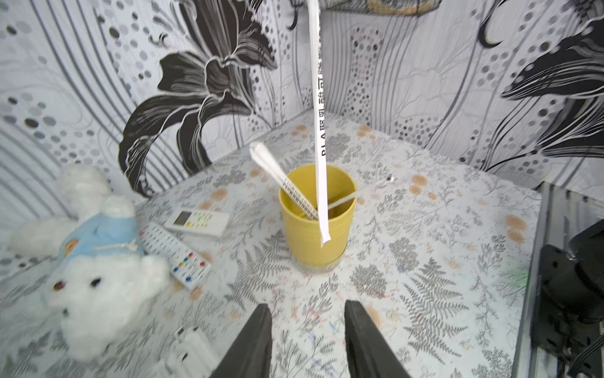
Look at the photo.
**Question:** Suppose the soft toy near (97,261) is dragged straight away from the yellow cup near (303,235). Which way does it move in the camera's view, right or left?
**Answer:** left

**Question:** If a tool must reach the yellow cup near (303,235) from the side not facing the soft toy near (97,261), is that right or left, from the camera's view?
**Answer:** right

